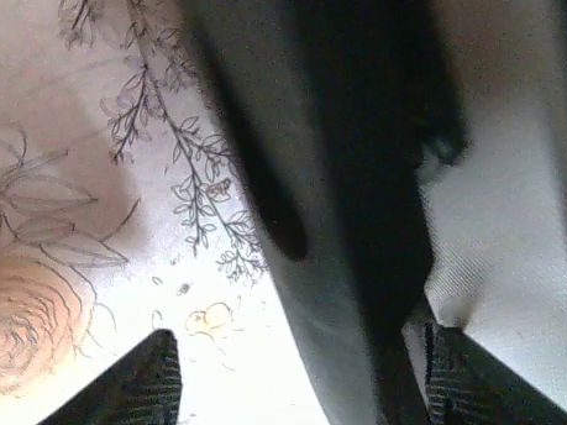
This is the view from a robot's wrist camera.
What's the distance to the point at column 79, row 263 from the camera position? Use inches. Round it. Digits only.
4

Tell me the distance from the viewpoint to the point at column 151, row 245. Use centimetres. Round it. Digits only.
12

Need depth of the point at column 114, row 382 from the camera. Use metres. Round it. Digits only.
0.07

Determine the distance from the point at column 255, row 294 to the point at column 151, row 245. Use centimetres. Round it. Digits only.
4

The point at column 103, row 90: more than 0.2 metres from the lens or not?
no

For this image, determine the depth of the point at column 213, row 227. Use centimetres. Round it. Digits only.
13

